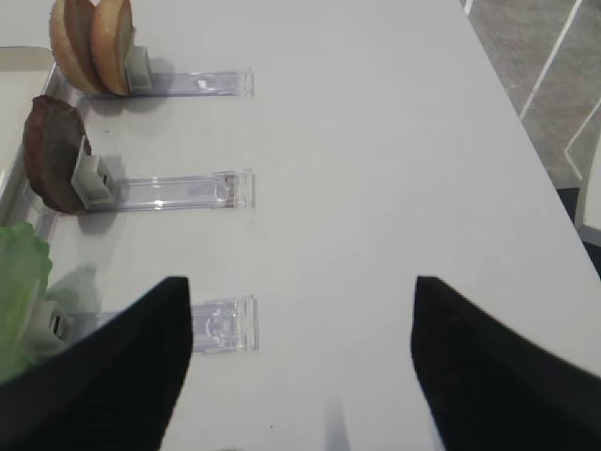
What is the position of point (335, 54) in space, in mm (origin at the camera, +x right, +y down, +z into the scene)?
(38, -185, 542)

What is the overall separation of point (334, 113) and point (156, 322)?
408 millimetres

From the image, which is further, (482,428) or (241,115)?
(241,115)

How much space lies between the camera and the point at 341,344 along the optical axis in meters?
0.33

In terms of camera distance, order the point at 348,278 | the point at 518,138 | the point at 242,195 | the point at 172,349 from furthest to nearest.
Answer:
the point at 518,138 > the point at 242,195 > the point at 348,278 > the point at 172,349

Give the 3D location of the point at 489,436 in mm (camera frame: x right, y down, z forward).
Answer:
(32, 38, 79)

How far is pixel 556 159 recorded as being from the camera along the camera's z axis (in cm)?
142.5

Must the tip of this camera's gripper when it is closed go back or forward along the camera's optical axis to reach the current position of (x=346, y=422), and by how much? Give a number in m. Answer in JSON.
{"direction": "forward", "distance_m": 0.175}

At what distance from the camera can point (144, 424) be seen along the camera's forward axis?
89 mm

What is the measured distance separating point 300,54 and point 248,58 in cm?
6.1

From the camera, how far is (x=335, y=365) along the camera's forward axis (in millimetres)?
320

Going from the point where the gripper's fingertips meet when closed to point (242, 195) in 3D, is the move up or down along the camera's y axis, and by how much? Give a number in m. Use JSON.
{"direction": "up", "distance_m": 0.039}

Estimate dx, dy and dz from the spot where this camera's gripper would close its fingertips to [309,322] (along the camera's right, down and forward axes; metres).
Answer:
(0.005, 0.057, 0.215)

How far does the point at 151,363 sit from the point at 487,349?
64mm

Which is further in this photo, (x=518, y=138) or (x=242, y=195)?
(x=518, y=138)

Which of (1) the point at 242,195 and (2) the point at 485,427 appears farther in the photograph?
(1) the point at 242,195

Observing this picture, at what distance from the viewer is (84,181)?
0.37m

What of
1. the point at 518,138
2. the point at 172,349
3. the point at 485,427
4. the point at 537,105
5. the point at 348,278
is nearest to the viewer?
the point at 485,427

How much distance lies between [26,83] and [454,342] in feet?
1.75

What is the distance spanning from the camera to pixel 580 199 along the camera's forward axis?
50.7cm

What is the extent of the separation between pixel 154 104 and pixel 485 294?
36.2 centimetres

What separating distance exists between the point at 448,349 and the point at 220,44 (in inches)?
20.30

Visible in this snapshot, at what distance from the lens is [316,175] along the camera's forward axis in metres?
0.42

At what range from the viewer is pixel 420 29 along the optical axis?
578mm

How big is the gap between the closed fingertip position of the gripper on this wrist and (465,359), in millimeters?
46

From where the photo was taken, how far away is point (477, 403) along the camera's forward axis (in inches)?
3.30

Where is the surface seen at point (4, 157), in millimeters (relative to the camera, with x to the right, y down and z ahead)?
(-273, -49, 422)
